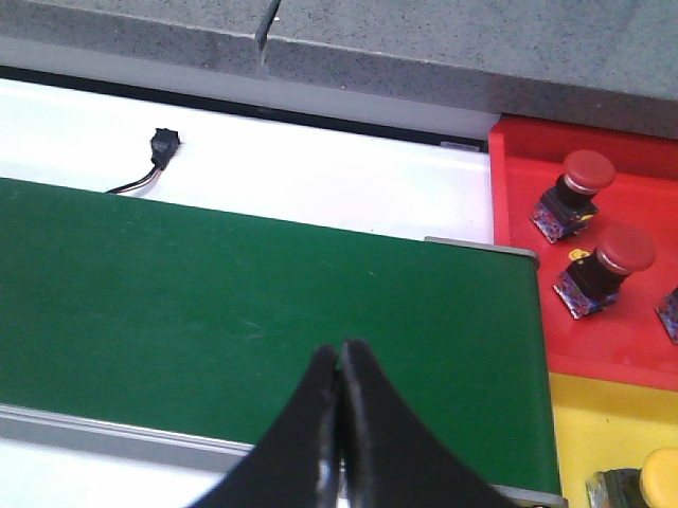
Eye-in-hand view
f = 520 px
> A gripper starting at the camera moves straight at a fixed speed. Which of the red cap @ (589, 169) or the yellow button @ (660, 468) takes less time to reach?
the yellow button
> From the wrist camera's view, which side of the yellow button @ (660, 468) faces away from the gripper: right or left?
right
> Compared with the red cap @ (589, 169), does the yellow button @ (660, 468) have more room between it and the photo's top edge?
yes
